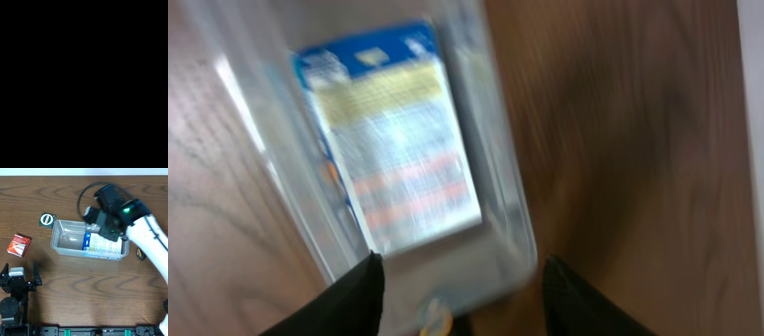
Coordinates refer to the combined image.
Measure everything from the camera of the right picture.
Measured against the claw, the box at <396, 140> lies left.
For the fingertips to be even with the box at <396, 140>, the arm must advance 151 mm.
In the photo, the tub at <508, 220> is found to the right of the gripper.
